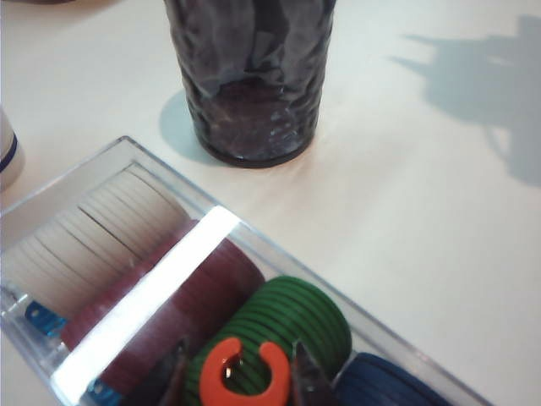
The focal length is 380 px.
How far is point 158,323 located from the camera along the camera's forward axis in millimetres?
116

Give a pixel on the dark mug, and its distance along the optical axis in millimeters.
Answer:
(250, 76), 164 millimeters

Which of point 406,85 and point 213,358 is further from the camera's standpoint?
point 406,85

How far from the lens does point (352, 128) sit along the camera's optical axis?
0.751ft

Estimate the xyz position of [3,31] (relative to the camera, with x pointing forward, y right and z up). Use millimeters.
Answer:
(285, -205, 129)

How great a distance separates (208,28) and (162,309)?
10.5 centimetres

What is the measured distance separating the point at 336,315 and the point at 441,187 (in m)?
0.116

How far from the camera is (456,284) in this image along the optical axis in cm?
16.9

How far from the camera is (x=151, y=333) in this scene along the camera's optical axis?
11.4 cm

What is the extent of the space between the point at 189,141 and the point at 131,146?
32 millimetres

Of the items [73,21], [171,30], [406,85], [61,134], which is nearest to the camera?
[171,30]

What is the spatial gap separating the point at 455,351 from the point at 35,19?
1.165 feet

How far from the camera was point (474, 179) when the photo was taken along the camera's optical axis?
0.206 metres

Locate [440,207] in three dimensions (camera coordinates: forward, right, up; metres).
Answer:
(0.195, 0.082, -0.002)

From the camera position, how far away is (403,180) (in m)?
0.205

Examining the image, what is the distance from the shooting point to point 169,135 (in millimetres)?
222

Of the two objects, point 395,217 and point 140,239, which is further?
point 395,217

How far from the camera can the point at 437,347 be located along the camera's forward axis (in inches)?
6.02
